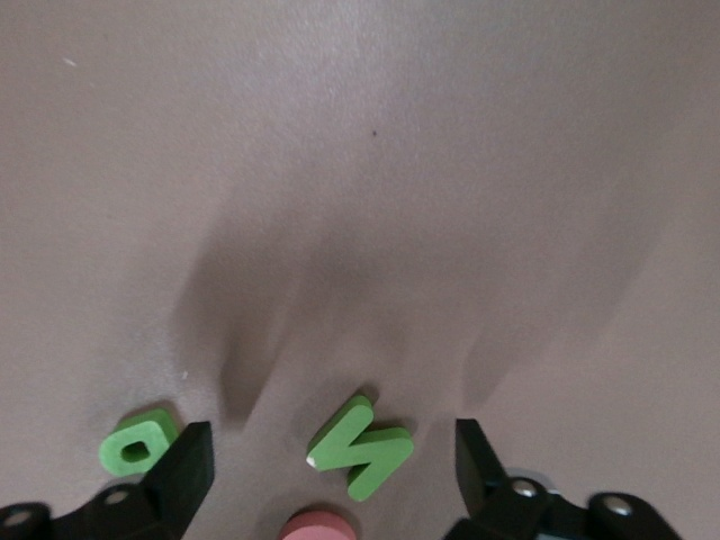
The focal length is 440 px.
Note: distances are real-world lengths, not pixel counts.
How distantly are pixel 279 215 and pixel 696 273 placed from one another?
0.518ft

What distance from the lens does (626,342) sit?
0.550ft

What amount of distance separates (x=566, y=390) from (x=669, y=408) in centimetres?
4.6

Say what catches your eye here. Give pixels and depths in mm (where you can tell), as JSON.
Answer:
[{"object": "green zigzag letter", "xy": [363, 447], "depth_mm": 160}, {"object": "red letter", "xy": [320, 527]}]

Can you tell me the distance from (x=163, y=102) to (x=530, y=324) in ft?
0.488

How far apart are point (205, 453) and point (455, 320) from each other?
0.319 ft

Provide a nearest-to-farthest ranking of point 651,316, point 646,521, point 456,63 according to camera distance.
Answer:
point 646,521, point 456,63, point 651,316

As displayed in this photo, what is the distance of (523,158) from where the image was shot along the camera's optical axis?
15.1 centimetres

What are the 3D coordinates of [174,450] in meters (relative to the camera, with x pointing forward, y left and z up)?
(0.128, 0.056, -0.053)

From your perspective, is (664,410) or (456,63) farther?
(664,410)

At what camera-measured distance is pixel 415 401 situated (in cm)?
16.6

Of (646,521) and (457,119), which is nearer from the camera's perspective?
(646,521)

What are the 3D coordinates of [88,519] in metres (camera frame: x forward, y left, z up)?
(0.098, 0.062, -0.056)

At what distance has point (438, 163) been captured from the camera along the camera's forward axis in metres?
0.149

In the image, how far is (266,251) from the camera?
150 millimetres

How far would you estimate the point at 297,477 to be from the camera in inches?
6.62

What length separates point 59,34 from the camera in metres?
0.132

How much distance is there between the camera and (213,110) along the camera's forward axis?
14.0cm
